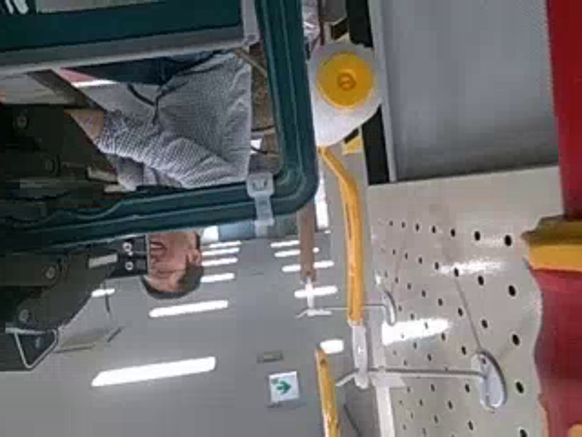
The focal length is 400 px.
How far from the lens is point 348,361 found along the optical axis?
3160mm

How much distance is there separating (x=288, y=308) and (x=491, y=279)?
365.9 cm

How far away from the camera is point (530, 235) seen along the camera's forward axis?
7.6 centimetres

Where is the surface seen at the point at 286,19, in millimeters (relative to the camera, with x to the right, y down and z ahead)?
(-1, -60, 118)

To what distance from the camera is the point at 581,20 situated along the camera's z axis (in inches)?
2.75

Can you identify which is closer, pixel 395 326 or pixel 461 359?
pixel 461 359

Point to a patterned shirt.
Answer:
[180,119]

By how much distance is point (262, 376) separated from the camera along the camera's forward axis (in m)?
3.343

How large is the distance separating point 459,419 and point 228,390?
328.7cm

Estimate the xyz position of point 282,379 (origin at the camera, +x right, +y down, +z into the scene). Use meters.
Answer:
(-0.073, 1.366, 3.317)

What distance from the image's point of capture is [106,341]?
3592 mm

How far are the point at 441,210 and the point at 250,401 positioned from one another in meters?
3.297

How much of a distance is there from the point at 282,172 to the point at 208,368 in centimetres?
359.9

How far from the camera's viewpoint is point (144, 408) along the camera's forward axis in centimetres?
316.4

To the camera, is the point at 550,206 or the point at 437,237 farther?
the point at 437,237

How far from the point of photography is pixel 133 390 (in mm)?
3268

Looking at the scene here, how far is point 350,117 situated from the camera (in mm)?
204

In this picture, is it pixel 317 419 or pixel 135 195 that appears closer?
pixel 135 195
